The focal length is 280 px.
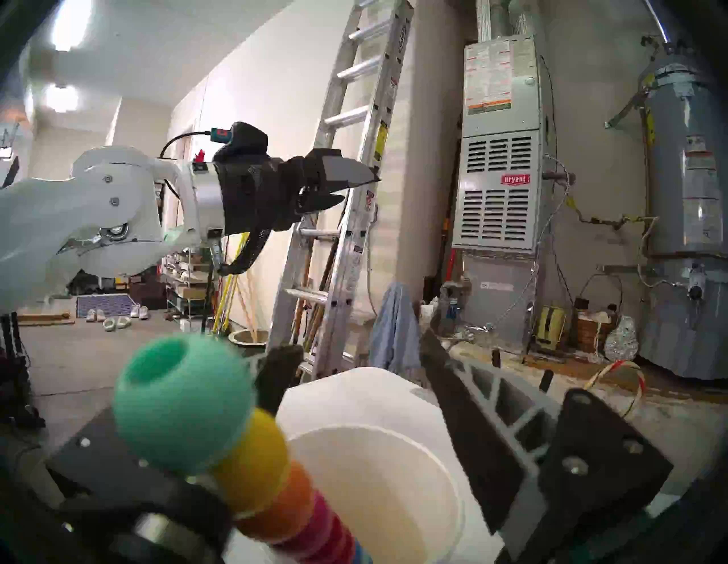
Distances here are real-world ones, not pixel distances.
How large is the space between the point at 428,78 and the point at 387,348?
1.494 metres

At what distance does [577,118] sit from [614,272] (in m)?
0.972

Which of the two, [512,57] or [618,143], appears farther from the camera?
[618,143]

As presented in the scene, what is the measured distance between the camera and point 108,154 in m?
0.177

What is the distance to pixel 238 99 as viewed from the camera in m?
2.562

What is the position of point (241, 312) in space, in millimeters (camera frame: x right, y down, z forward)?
(-1052, 327, 2424)

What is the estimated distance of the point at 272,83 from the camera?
2155mm

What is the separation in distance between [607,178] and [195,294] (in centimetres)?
345.3

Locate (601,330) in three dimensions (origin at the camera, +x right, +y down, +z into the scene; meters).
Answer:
(1.093, 0.248, 1.096)

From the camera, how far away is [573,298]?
1.504 metres

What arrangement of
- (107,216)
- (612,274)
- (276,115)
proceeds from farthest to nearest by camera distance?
1. (276,115)
2. (612,274)
3. (107,216)

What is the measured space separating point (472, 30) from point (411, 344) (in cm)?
236.0

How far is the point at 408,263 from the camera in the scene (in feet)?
5.020

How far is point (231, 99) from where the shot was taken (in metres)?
2.652

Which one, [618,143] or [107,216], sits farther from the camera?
[618,143]

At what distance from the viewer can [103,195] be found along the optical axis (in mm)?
172

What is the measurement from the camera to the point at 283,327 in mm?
1397
